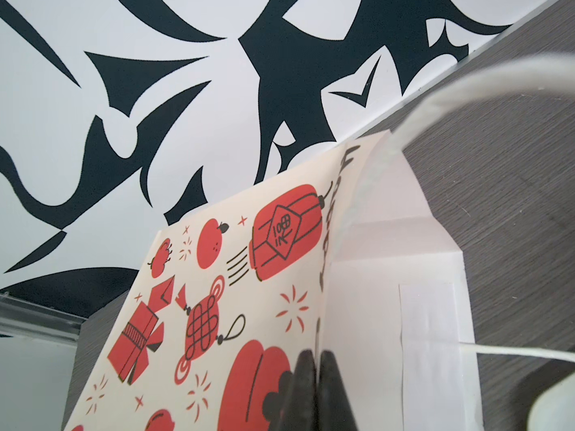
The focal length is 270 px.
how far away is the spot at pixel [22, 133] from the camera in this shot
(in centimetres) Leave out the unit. 32.0
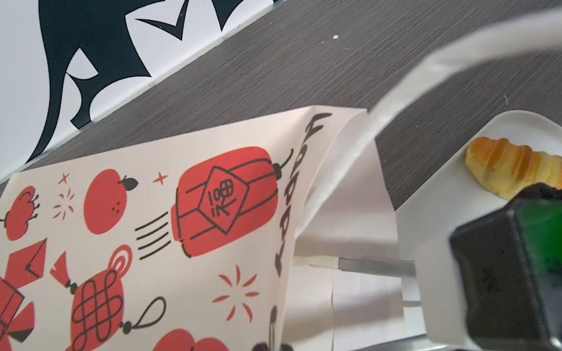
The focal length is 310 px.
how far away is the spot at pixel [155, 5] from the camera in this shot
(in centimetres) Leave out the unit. 39.2
